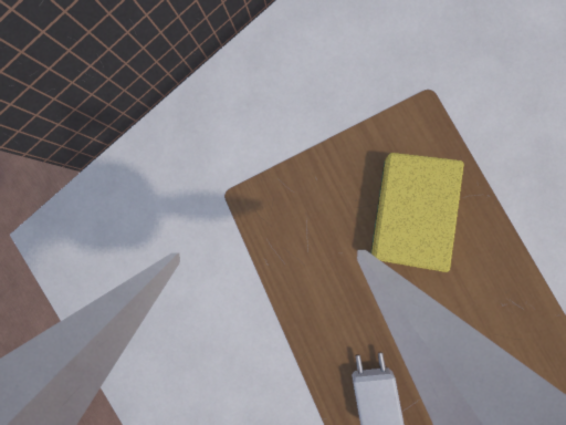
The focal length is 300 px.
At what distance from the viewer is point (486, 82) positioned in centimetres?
27.1

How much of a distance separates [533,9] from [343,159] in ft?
0.706

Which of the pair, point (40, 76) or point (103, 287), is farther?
point (40, 76)

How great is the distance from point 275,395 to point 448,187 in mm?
238

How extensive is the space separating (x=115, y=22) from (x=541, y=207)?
51.8cm

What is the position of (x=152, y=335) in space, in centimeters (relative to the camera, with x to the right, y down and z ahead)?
(-13.1, 12.3, 29.9)

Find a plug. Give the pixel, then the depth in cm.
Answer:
(377, 394), 24.6 cm

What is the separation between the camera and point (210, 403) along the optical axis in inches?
11.21

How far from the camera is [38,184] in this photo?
3.559 ft

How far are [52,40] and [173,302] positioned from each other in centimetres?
34.5

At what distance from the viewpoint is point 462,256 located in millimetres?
261

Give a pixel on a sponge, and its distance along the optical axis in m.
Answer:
[417, 211], 0.247 m

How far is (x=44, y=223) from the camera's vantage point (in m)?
0.329

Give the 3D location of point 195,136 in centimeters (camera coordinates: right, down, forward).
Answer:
(-9.1, -7.9, 31.0)

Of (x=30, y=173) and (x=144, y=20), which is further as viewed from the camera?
(x=30, y=173)

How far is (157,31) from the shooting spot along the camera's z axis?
0.437 metres

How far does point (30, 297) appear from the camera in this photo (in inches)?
41.37

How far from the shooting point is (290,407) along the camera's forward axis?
273 mm

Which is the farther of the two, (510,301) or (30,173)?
(30,173)
